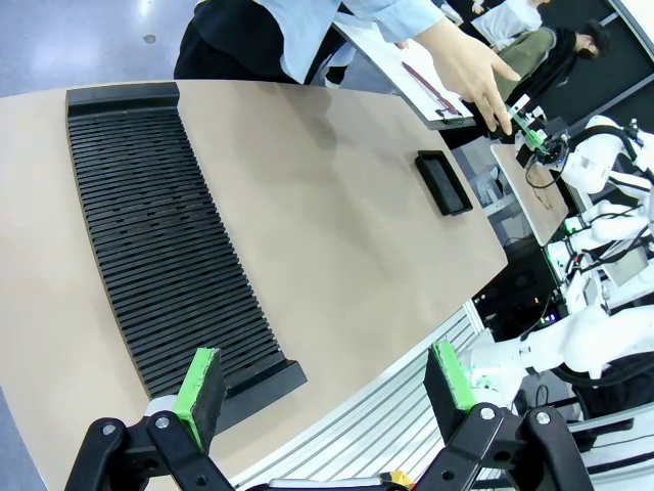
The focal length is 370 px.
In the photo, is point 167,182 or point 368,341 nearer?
point 167,182

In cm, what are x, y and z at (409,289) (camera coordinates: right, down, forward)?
(16.1, 7.6, 70.9)

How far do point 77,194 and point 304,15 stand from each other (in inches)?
18.27

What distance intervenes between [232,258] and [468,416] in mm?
424

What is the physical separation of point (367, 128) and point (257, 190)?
0.40 meters

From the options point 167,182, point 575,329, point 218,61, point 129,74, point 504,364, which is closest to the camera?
point 167,182

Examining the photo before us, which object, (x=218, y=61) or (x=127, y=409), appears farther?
(x=218, y=61)

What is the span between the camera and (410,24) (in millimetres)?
446

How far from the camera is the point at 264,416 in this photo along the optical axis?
1.442ft

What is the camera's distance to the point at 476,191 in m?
2.23

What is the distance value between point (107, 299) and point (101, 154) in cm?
19.3

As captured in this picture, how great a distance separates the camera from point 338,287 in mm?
602

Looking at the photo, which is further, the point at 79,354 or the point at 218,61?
the point at 218,61

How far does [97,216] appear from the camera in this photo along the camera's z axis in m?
0.39

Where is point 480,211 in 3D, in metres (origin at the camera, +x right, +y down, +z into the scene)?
(0.467, -0.121, 1.056)

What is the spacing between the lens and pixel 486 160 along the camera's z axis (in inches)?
134.34

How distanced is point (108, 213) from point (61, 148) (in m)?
0.13

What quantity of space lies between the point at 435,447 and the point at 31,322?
860 mm

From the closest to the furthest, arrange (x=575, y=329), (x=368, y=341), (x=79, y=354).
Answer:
(x=79, y=354)
(x=368, y=341)
(x=575, y=329)

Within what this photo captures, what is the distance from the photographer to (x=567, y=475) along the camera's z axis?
0.07 metres

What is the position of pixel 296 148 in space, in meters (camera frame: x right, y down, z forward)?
(-0.056, -0.191, 0.677)

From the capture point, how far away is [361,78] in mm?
2606

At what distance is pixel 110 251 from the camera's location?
38.4cm
